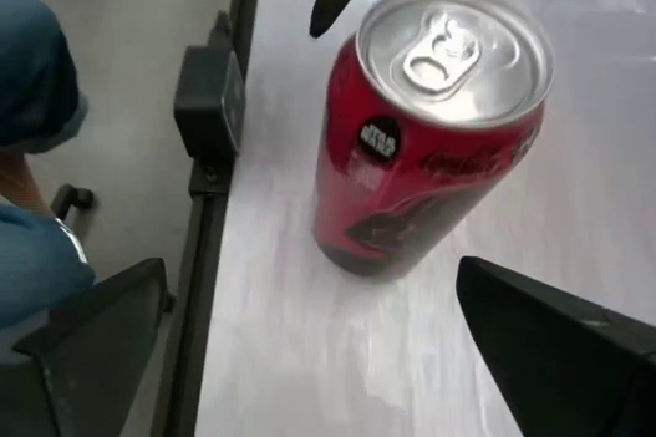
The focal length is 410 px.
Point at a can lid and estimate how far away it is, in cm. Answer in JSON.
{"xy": [456, 56], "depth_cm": 10.8}
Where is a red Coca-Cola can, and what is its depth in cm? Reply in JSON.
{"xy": [442, 77], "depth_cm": 10.6}
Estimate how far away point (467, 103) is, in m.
0.10
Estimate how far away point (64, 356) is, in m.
0.06
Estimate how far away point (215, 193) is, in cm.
22.7
